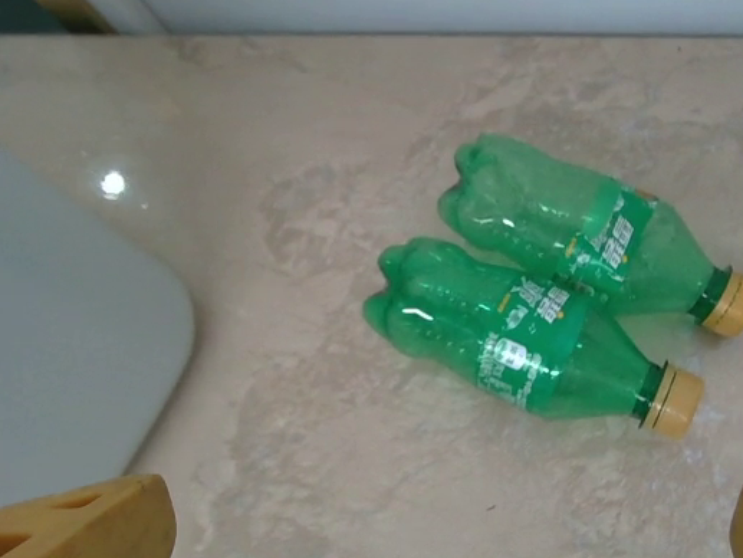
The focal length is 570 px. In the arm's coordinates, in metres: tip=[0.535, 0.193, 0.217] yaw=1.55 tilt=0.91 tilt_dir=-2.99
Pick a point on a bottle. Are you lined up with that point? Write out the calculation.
Bottle: pixel (529, 338)
Going straight down, the gripper lands at: (542, 534)
Error right in the image ≈ 0.004 m
Error up in the image ≈ 0.077 m
Image right, in the arm's axes = (cos(yaw), sin(yaw)) = (cos(1.55), sin(1.55)) = (0.021, 1.000)
Image up, in the arm's axes = (-sin(yaw), cos(yaw)) = (-1.000, 0.021)
Move = error right × image right + error up × image up = 0.004 × (0.021, 1.000) + 0.077 × (-1.000, 0.021) = (-0.077, 0.006) m
New position = tip + move = (0.535, 0.193) + (-0.077, 0.006) = (0.458, 0.199) m
Length of the move = √((-0.077)² + 0.006²) = 0.077 m
Lined up (within 0.02 m)? 0.077 ≥ 0.02, so no
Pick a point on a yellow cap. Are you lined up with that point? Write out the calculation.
Yellow cap: pixel (670, 417)
Going straight down, the gripper lands at: (542, 534)
Error right in the image ≈ 0.059 m
Error up in the image ≈ 0.044 m
Image right, in the arm's axes = (cos(yaw), sin(yaw)) = (cos(1.55), sin(1.55)) = (0.021, 1.000)
Image up, in the arm's axes = (-sin(yaw), cos(yaw)) = (-1.000, 0.021)
Move = error right × image right + error up × image up = 0.059 × (0.021, 1.000) + 0.044 × (-1.000, 0.021) = (-0.043, 0.060) m
New position = tip + move = (0.535, 0.193) + (-0.043, 0.060) = (0.492, 0.253) m
Length of the move = √((-0.043)² + 0.060²) = 0.074 m
Lined up (within 0.02 m)? 0.074 ≥ 0.02, so no
